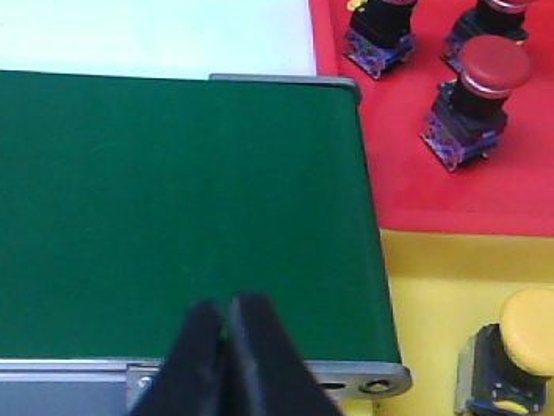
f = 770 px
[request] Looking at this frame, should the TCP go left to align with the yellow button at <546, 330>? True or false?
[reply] False.
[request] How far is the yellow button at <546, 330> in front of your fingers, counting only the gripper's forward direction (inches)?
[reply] 6.6
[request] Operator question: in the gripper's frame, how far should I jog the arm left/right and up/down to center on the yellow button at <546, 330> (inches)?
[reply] right: 4.9 and down: 4.2
